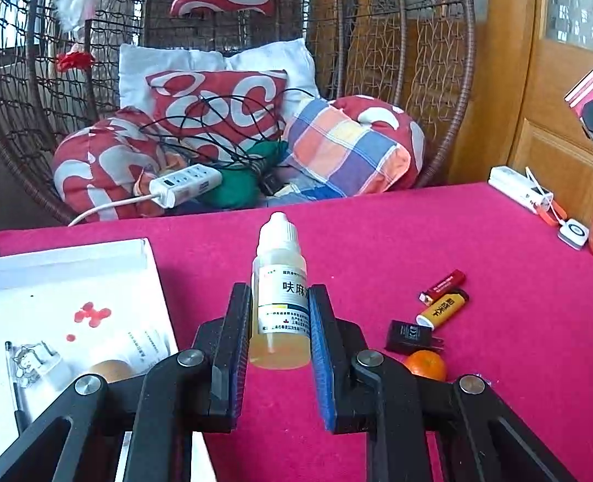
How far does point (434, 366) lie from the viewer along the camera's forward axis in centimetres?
26.2

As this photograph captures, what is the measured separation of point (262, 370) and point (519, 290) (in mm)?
362

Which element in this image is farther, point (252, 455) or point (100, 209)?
point (100, 209)

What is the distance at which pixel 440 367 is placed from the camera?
0.861ft

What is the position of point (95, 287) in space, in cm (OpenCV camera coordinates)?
(-22.3, 5.6, 32.7)

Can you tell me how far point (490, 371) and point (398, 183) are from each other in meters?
0.379

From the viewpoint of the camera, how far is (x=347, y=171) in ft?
2.031

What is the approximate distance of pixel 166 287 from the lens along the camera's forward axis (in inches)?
13.80

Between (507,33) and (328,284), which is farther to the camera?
(507,33)

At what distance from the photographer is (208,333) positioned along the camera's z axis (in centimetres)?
9.3

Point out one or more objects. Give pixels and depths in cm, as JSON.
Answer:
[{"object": "white tray", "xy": [62, 262], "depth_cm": 31.5}, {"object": "red-covered table", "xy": [391, 240], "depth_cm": 47.2}, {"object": "small dropper bottle", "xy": [280, 295], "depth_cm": 10.8}]

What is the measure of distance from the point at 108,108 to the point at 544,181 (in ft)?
3.592

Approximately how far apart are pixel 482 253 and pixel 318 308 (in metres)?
0.456

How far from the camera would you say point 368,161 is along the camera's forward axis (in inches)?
23.38

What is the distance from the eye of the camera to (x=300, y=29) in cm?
94.4

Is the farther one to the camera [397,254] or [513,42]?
[513,42]

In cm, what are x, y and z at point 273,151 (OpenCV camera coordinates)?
(-5.3, -20.4, 75.4)

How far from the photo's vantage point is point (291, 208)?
52.2 centimetres
